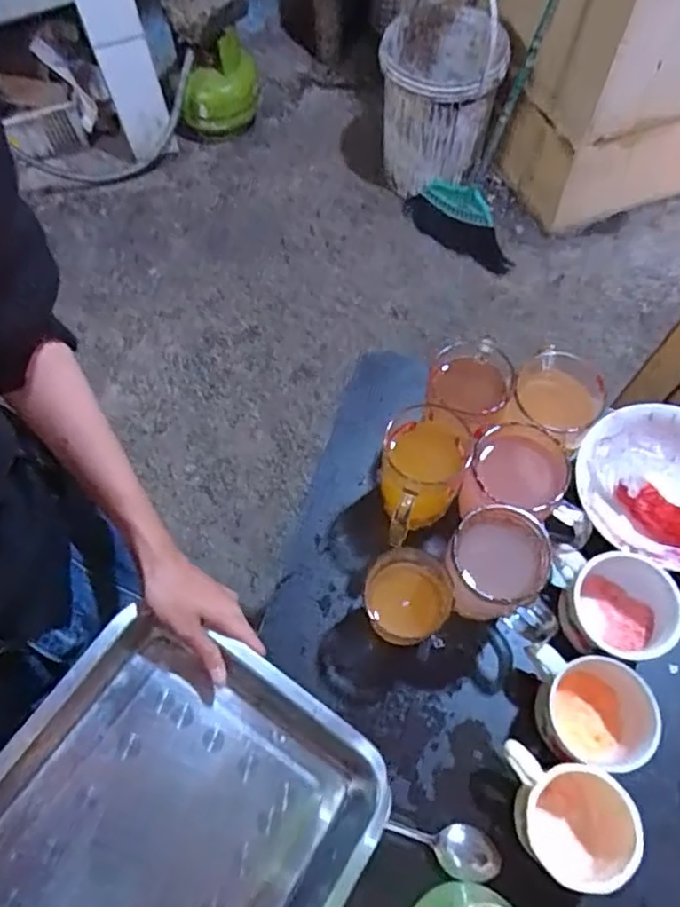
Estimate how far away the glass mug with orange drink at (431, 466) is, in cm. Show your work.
Edge pixels: (439, 407), (393, 544)
True size ≈ 12.7 cm
Apparent size = √((439 − 393)² + (544 − 407)²) = 145 px
Focal length ≈ 630 px
Distance from the camera = focal length × true size / apparent size = 630 × 12.7 / 145 = 55.2 cm
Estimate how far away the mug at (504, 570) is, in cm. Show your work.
Edge pixels: (496, 504), (496, 620)
True size ≈ 9.7 cm
Apparent size = 620 − 504 = 116 px
Distance from the camera = focal length × true size / apparent size = 630 × 9.7 / 116 = 52.7 cm
